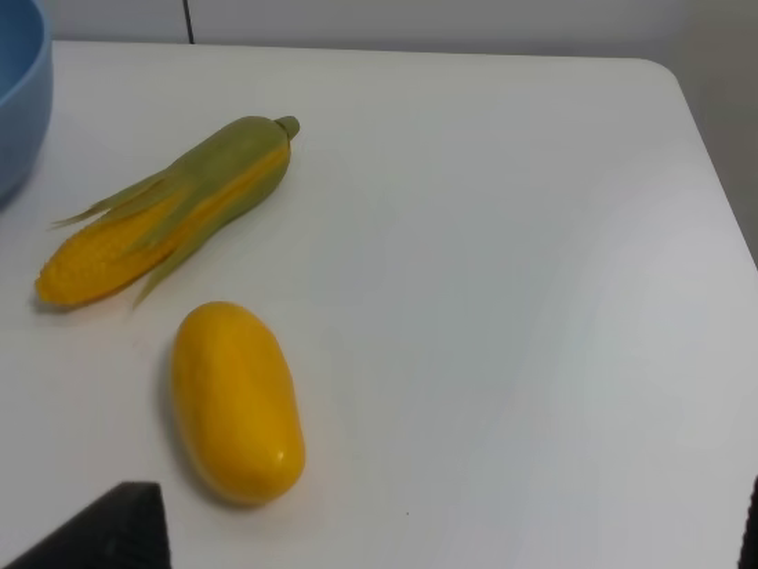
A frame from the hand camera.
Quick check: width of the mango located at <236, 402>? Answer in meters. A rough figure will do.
Maybe 0.06 meters.
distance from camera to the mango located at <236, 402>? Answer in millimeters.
Roughly 381 millimeters from the viewpoint.
